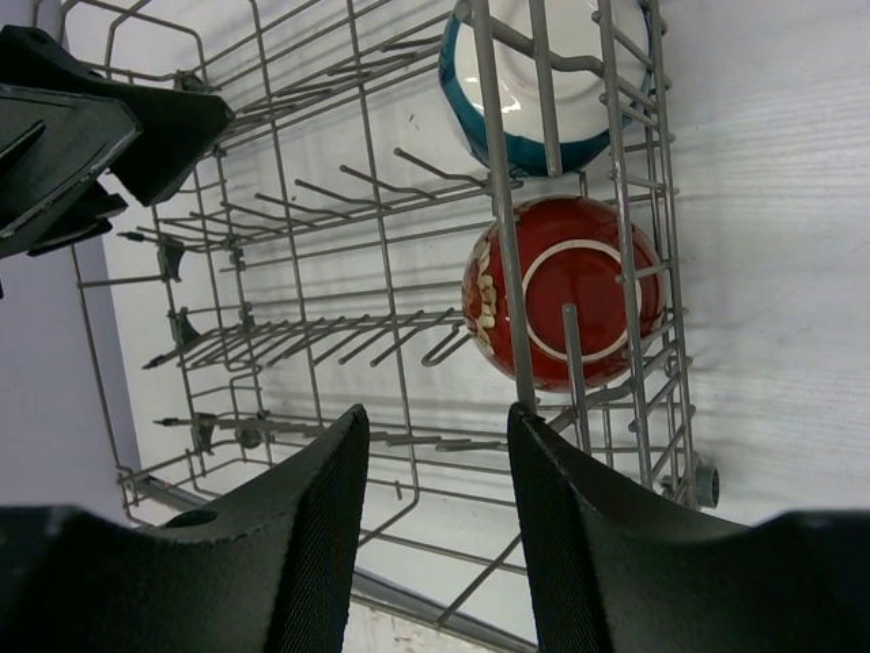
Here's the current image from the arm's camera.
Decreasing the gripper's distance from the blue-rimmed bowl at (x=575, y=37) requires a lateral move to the right.
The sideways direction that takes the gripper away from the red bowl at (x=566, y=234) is left.
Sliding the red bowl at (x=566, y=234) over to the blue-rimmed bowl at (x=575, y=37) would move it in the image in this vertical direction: up.
